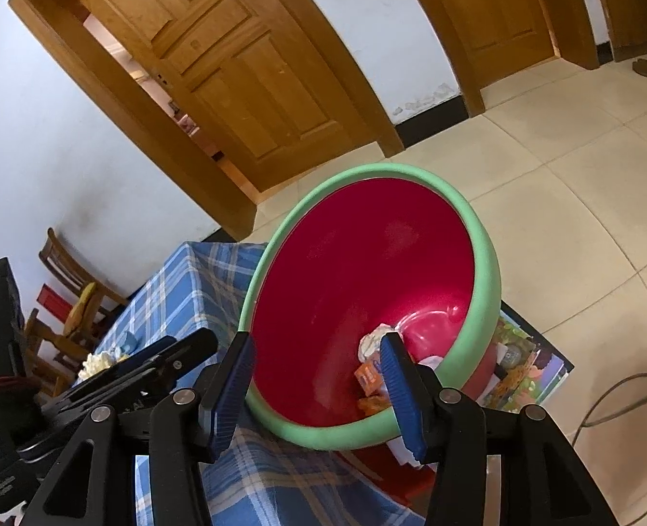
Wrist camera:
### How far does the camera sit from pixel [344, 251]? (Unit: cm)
Approximately 35.9 cm

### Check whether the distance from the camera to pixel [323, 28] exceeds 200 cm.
No

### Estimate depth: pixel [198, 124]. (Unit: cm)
Approximately 144.0 cm

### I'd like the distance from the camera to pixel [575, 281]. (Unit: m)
Approximately 0.550 m

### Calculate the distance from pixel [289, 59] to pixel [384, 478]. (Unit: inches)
Approximately 58.3 in

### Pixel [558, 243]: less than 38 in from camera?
Yes

